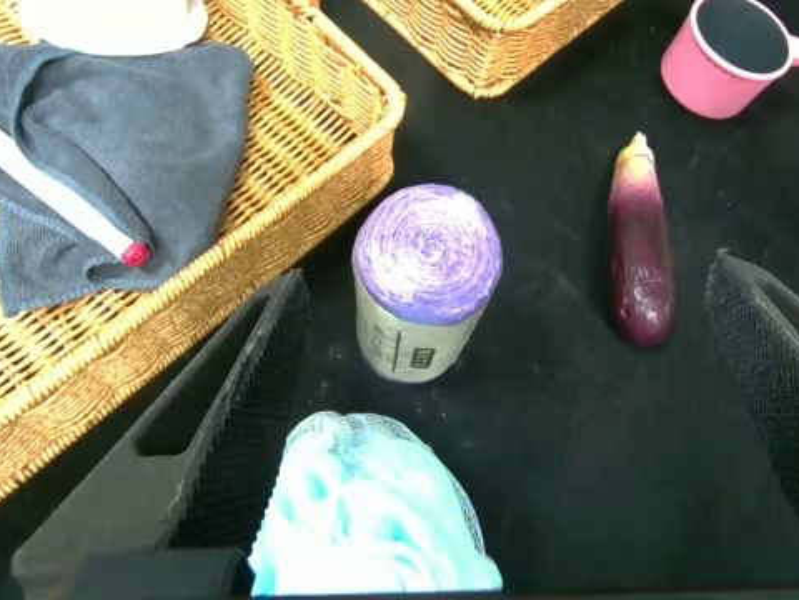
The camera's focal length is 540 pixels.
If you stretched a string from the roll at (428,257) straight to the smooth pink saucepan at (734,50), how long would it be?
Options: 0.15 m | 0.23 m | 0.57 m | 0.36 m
0.36 m
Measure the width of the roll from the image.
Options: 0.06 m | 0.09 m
0.06 m
